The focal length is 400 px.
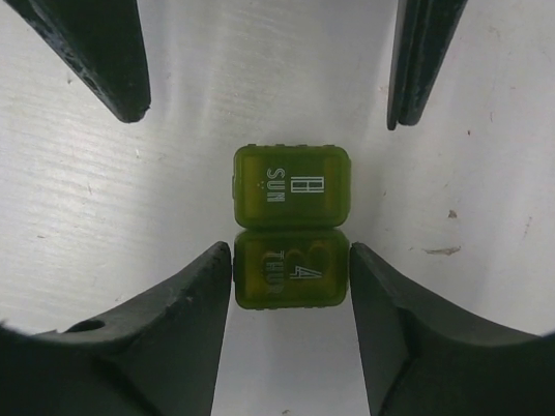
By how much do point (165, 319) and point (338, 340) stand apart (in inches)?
4.37

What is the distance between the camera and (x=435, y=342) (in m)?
0.062

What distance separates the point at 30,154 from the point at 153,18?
70mm

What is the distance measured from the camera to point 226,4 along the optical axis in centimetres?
15.4

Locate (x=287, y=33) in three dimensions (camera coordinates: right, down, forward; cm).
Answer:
(0.4, -6.8, 15.7)

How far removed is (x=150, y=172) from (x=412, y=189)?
0.352 feet

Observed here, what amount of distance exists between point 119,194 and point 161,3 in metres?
0.074

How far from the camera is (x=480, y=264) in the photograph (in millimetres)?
175

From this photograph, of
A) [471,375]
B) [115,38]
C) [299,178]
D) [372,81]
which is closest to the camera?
[471,375]

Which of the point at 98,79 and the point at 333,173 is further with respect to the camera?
the point at 333,173

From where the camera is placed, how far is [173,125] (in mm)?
158

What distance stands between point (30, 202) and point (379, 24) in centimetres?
15.3

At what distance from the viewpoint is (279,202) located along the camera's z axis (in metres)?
0.140

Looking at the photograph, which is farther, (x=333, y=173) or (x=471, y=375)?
(x=333, y=173)

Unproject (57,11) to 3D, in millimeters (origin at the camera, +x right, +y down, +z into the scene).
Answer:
(-48, -43, 88)

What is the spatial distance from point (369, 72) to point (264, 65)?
4.2cm

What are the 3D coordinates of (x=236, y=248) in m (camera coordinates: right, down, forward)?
(-0.014, 0.014, 0.144)

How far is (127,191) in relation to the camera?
6.27 inches

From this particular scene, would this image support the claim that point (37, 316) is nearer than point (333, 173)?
No

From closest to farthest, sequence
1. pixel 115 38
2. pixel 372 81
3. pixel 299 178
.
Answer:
pixel 115 38 → pixel 299 178 → pixel 372 81

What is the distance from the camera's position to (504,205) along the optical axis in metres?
0.172

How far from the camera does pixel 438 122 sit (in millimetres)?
166

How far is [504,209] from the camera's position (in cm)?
17.3
